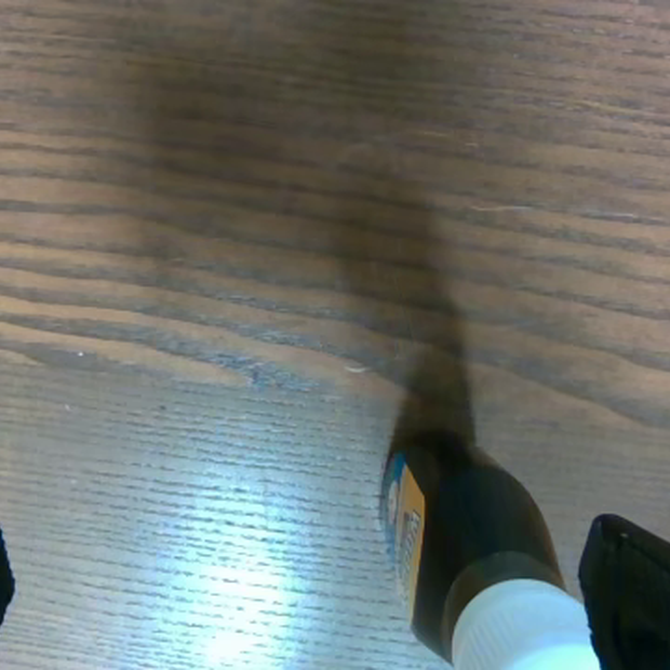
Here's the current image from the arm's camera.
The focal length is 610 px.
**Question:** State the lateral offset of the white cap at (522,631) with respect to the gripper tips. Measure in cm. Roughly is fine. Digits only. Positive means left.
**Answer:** -4

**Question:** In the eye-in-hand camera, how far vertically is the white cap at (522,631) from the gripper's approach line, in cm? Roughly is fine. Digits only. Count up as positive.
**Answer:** -2

